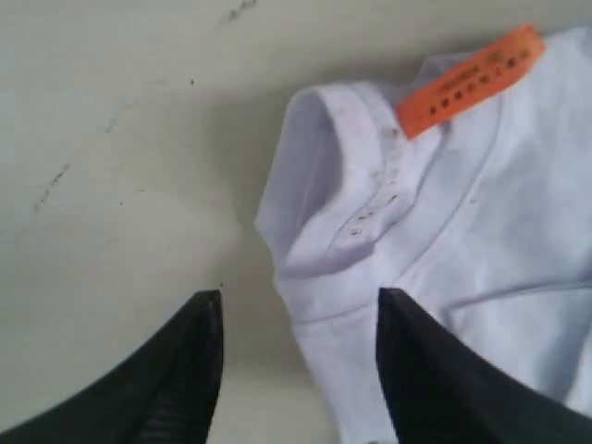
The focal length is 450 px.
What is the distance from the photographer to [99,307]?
0.219m

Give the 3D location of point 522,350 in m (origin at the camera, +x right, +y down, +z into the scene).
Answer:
(0.097, 0.063, 0.196)

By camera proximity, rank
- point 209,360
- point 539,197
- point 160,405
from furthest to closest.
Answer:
point 539,197 > point 209,360 > point 160,405

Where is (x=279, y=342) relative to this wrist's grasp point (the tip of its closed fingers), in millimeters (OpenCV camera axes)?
(-9, 35, 96)

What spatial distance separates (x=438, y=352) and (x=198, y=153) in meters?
0.147

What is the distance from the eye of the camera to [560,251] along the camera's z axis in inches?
7.45

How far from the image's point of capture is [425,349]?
3.36 inches

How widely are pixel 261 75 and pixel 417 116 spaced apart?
71 mm

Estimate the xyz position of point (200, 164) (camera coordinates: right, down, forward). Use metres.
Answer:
(-0.042, -0.017, 0.205)

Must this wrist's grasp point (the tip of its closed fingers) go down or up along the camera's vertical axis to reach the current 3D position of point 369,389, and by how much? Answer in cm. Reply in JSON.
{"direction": "down", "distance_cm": 4.2}

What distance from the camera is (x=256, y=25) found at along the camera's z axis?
19.5 centimetres

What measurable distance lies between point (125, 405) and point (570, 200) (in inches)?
7.17

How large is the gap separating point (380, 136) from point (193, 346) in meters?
0.103

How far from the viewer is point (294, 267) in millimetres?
182

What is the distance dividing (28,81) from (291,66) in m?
0.119

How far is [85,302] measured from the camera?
0.219 meters

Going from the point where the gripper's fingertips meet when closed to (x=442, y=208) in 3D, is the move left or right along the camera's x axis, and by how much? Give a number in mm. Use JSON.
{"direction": "right", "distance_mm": 59}

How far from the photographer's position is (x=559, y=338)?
0.196 meters

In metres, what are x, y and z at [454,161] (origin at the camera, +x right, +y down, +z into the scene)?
(0.063, -0.016, 0.181)

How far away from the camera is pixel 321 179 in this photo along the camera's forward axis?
0.175 meters

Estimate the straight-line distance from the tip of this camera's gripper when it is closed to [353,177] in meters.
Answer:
0.060

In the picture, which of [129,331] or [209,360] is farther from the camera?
[129,331]

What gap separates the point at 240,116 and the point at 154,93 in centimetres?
3.9

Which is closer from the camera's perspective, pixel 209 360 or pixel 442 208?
pixel 209 360

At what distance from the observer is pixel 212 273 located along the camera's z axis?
0.212 meters

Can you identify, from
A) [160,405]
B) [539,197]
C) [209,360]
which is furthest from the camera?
[539,197]

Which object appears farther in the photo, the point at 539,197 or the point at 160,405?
the point at 539,197
